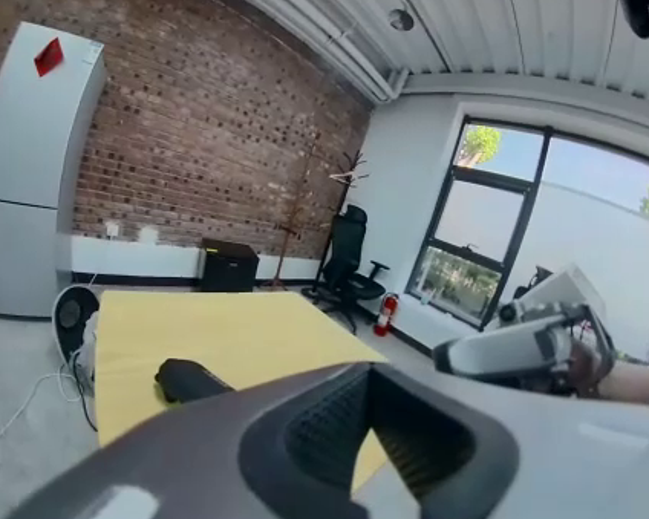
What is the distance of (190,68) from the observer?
1.355 metres

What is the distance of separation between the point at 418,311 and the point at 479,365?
7.031 ft

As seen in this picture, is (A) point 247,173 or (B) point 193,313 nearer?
(B) point 193,313

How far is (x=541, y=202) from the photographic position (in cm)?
148.5

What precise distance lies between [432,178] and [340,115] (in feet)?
4.114

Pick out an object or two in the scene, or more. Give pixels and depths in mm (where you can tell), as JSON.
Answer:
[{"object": "brick wall", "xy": [208, 132], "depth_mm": 1673}, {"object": "tall white cabinet", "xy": [32, 170]}]

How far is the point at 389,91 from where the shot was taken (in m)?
2.049

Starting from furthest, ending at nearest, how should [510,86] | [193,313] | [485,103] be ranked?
[485,103], [510,86], [193,313]

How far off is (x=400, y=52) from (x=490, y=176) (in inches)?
64.37

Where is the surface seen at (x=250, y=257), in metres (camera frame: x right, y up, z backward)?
(-0.583, 0.009, -1.815)

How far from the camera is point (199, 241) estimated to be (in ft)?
6.477

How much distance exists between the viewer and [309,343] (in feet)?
1.908

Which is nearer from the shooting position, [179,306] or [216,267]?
[179,306]

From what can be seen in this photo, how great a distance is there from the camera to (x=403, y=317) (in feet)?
7.065

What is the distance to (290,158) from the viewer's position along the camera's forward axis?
220.0 centimetres

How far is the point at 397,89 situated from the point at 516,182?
163.1cm

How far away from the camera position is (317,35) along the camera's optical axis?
60.48 inches

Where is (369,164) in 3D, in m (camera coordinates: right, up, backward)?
(0.513, 1.130, -2.559)
